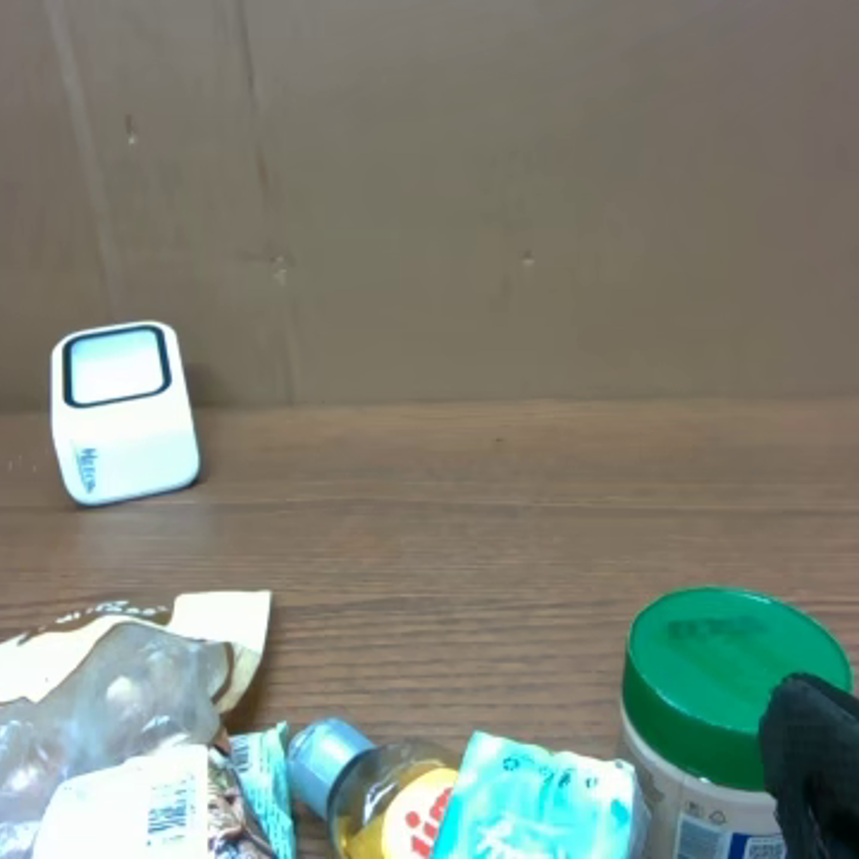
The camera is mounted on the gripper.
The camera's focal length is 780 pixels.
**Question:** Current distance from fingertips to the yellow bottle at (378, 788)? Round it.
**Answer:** 18 cm

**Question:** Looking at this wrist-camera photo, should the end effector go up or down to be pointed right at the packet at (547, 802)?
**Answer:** Down

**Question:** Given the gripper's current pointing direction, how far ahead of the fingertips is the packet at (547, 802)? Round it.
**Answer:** 8 cm

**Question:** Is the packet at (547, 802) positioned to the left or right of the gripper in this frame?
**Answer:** Right

